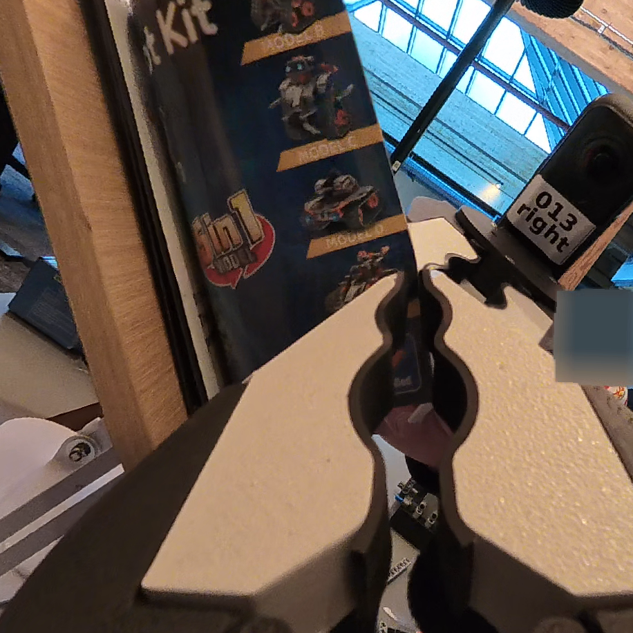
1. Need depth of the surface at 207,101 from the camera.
It's roughly 14.7cm from the lens.
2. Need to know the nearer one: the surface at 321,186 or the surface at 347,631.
the surface at 321,186
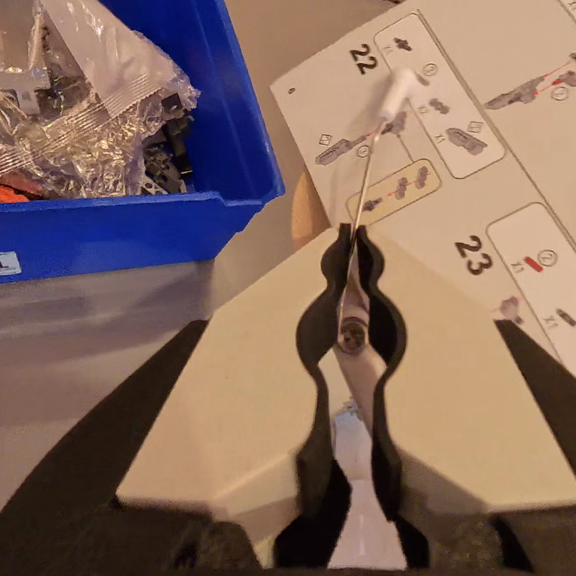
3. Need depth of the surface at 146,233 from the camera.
It's roughly 26.7cm from the lens.
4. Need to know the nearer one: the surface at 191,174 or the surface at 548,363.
the surface at 548,363
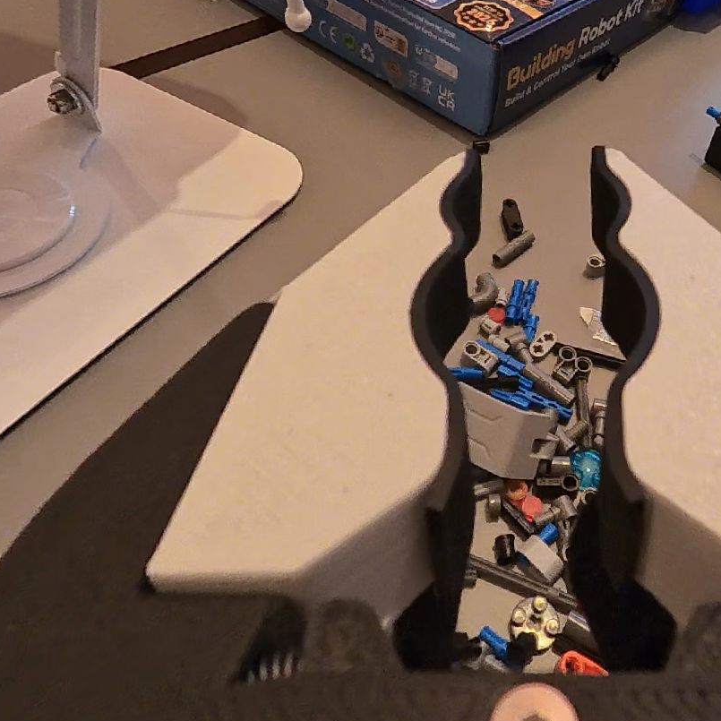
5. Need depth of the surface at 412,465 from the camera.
It's roughly 7.6cm from the lens.
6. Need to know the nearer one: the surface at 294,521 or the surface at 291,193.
the surface at 294,521
